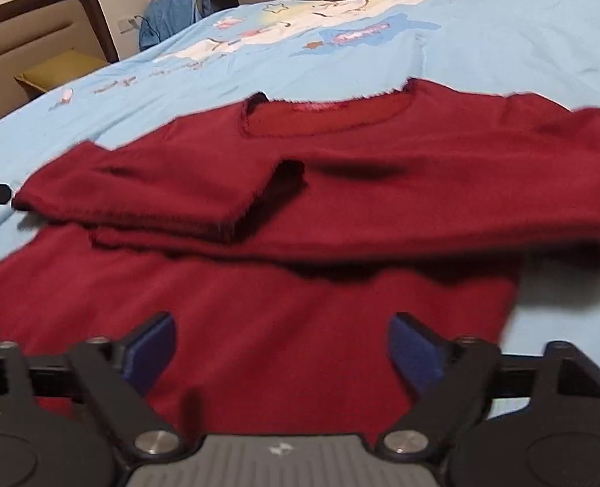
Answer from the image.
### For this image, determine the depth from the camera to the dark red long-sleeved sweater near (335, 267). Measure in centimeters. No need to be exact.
23 centimeters.

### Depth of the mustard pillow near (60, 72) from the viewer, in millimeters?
1686 millimeters.

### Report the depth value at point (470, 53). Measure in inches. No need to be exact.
19 inches.

